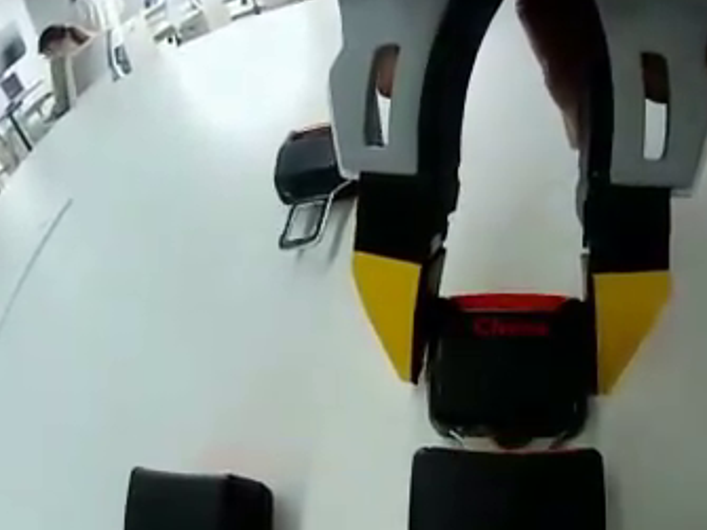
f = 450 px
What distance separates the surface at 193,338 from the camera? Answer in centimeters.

18.8 centimeters

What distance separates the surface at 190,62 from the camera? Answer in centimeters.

53.3 centimeters

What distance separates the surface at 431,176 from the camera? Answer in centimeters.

11.4 centimeters

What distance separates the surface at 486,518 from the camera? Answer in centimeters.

8.3 centimeters

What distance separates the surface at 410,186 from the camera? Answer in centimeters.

11.6 centimeters

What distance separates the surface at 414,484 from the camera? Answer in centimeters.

9.5 centimeters

